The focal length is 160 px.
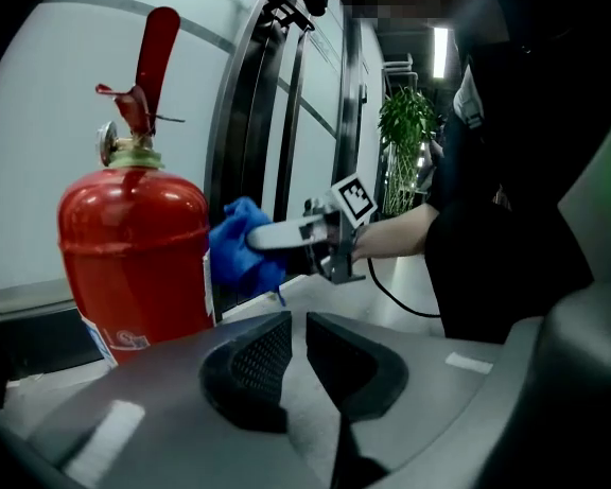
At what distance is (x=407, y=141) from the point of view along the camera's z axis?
1.259m

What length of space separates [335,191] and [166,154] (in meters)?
0.372

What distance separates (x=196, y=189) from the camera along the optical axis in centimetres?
11.0

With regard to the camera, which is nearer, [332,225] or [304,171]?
[332,225]

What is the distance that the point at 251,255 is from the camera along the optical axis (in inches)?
7.26

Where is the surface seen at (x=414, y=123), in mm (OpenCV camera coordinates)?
(1053, -1139, 1132)

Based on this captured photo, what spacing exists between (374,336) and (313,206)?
0.685 ft

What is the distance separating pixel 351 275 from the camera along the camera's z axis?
24.7 centimetres

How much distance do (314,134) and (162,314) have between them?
0.873 meters

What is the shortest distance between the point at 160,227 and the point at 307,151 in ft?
2.470

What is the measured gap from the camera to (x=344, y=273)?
0.792 feet

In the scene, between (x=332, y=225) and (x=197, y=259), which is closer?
(x=197, y=259)

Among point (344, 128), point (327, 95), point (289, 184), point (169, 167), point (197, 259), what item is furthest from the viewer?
point (344, 128)

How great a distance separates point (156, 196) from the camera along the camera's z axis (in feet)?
0.234

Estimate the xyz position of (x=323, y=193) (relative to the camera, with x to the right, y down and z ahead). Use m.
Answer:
(0.104, -0.299, 0.909)

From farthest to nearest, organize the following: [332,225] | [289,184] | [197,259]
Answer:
1. [289,184]
2. [332,225]
3. [197,259]

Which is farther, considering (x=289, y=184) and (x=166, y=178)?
(x=289, y=184)

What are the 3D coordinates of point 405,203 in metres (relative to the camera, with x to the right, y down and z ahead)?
(1.283, -0.519, 1.826)

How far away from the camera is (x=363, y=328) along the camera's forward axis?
0.251 ft

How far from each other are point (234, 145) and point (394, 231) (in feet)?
1.527

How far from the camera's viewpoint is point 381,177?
6.459 feet

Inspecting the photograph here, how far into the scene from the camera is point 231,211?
7.65 inches

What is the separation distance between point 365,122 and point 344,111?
0.452 m
